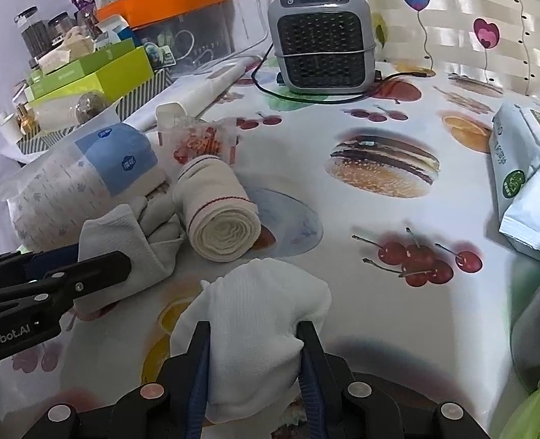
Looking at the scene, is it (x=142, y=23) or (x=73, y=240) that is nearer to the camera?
(x=73, y=240)

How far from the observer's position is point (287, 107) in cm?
35.9

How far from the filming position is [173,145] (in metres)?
0.277

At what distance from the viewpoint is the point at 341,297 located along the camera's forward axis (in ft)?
0.547

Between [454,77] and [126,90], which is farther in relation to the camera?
[126,90]

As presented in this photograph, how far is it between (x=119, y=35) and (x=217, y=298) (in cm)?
65.6

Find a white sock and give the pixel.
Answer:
(258,318)

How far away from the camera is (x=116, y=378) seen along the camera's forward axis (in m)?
0.149

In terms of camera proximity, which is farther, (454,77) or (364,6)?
(454,77)

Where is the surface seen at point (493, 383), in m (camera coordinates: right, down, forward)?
(0.115, 0.077, 0.111)

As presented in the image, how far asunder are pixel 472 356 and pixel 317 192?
156 mm

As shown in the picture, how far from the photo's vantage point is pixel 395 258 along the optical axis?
0.179 metres

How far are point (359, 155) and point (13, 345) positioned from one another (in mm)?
274

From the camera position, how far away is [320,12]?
0.937 feet

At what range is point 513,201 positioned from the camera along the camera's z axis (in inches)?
5.64

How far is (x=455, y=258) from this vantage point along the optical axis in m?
0.170

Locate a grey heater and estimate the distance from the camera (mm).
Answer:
[322,44], 315 mm

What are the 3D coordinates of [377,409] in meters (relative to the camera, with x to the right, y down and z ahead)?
(0.027, 0.046, 0.063)

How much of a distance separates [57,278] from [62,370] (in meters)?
0.083
